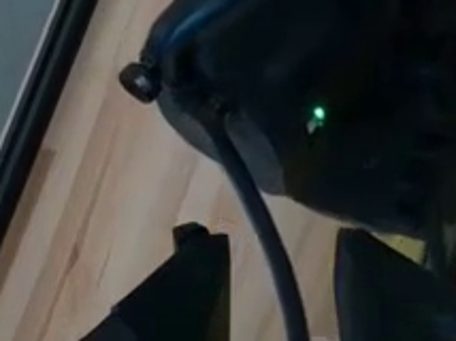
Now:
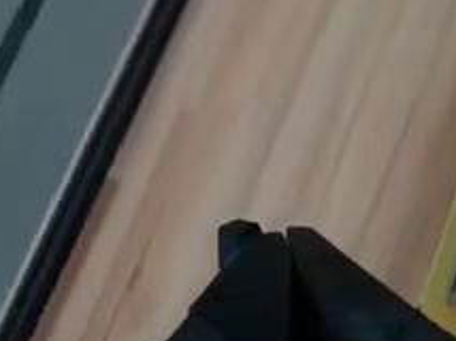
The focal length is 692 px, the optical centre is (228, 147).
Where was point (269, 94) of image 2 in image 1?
hidden
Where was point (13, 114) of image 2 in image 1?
out of view
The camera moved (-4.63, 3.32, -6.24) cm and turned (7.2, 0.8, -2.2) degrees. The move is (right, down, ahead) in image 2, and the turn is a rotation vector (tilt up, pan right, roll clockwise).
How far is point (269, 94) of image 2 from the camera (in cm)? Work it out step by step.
In image 1: hidden, so can't triangulate
Estimated depth ≈ 56.2 cm
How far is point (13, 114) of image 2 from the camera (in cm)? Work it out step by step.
In image 1: out of view, so can't triangulate
Estimated depth ≈ 174.7 cm
